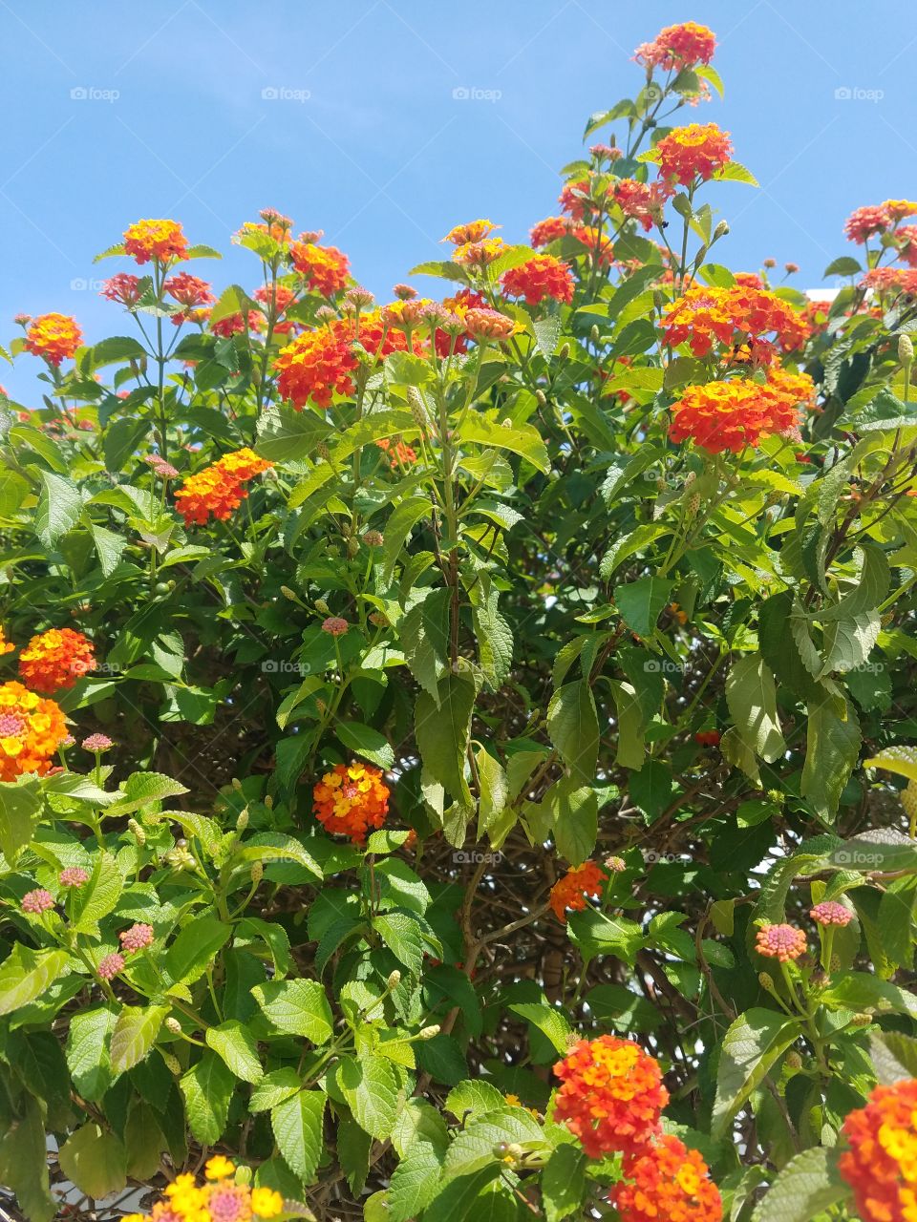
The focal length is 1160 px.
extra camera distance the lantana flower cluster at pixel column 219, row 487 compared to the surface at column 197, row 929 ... 10 cm.
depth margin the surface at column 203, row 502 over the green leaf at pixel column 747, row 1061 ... 15 cm.
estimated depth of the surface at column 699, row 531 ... 46 cm.
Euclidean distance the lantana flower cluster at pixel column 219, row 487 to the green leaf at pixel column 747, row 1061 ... 32 cm.
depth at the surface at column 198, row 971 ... 42 cm.
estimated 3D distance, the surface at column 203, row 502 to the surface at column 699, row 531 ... 22 cm.
